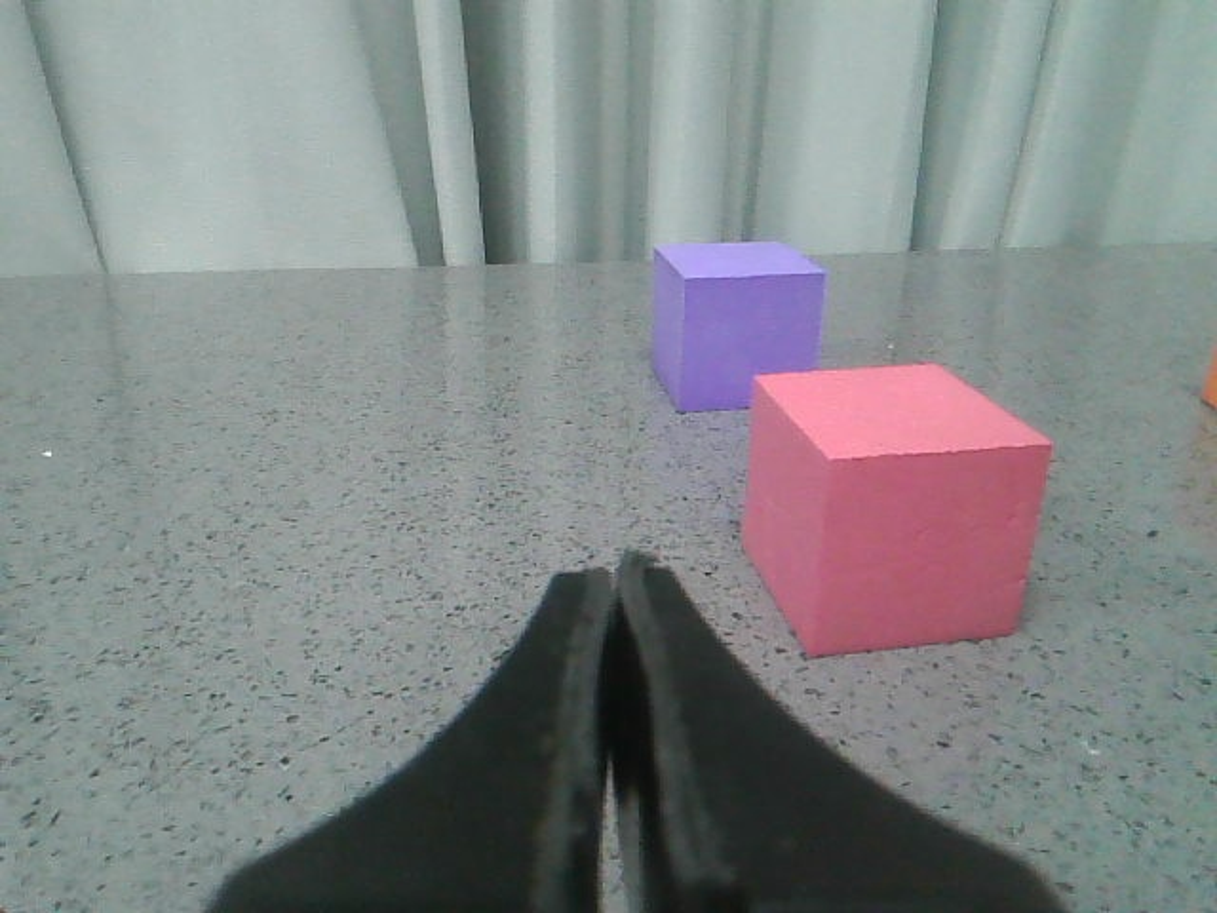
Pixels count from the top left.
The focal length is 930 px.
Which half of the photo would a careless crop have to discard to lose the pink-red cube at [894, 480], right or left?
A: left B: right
B
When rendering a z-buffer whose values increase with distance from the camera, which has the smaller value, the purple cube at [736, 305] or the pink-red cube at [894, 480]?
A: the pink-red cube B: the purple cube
A
